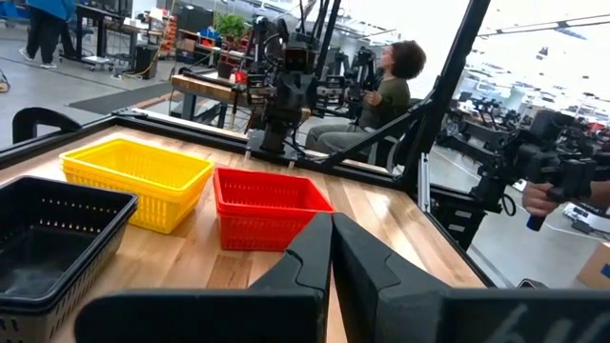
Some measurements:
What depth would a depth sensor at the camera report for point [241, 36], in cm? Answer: 211.4
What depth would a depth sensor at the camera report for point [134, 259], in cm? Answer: 34.3
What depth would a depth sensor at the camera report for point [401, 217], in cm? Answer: 65.2
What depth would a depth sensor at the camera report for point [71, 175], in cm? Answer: 37.2
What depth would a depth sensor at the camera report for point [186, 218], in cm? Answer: 44.2
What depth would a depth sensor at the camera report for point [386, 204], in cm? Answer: 69.9
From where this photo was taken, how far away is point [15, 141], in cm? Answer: 55.0
